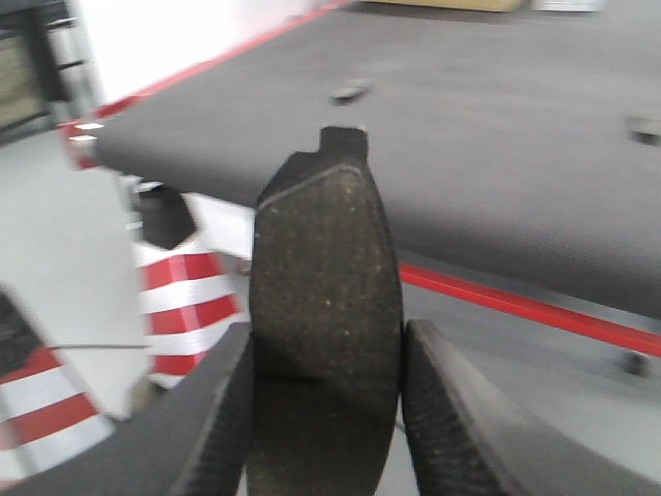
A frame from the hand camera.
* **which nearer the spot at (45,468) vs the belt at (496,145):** the belt at (496,145)
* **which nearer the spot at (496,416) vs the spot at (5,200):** the spot at (496,416)
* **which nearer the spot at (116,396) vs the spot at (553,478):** the spot at (553,478)
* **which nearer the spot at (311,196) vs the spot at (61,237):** the spot at (311,196)
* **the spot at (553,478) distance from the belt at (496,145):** 76.4cm
